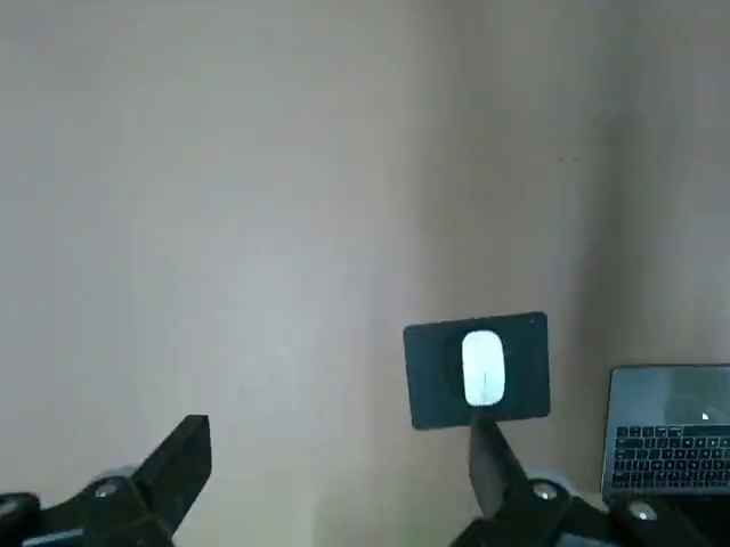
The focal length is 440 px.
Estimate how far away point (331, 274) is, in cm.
62.0
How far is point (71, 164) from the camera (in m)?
0.592
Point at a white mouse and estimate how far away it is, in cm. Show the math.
Location: (483, 366)
Edges: (481, 330), (485, 405)
Apparent span = sqrt((485 - 481)^2 + (405 - 330)^2) = 75 px
Actual span ≈ 11.2 cm
Distance from the camera = focal length * actual span / apparent span = 440 * 11.2 / 75 = 65.7 cm
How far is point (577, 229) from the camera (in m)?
0.613
